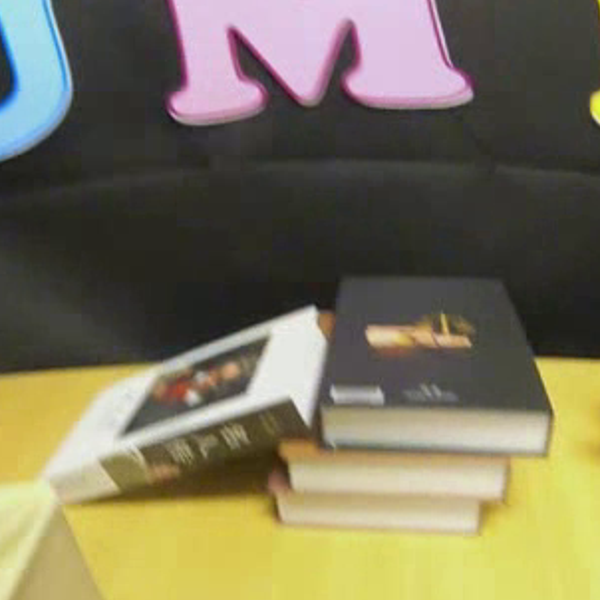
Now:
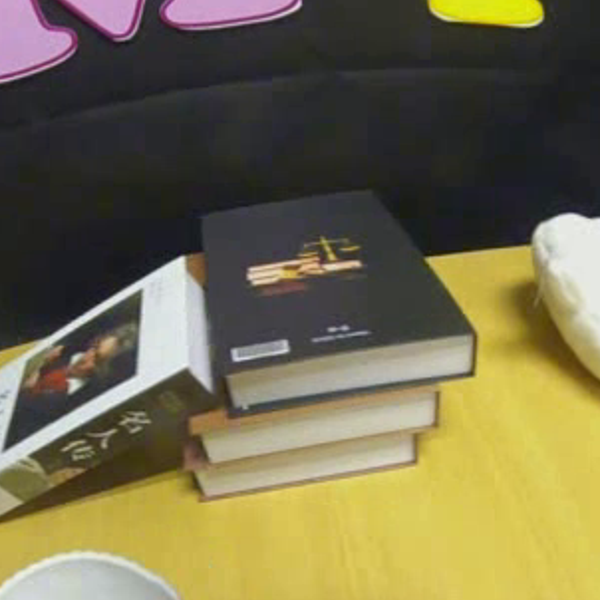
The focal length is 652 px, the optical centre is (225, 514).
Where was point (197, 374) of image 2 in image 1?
[298, 405]
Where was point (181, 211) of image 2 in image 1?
[324, 269]
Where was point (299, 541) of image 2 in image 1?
[350, 576]
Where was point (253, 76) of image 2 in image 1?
[416, 157]
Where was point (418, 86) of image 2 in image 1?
[567, 189]
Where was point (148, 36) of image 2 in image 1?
[329, 104]
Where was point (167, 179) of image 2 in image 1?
[319, 237]
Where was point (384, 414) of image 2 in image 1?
[457, 478]
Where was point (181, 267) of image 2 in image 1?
[311, 318]
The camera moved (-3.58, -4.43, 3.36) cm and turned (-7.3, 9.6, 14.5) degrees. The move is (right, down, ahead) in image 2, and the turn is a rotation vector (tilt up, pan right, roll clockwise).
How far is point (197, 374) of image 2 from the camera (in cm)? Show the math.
In image 1: (298, 405)
Lens distortion: too large to triangulate
Depth by eye ~ 39.9 cm
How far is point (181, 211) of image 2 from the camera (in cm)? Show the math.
In image 1: (324, 269)
Lens distortion: too large to triangulate
Depth by eye ~ 65.1 cm
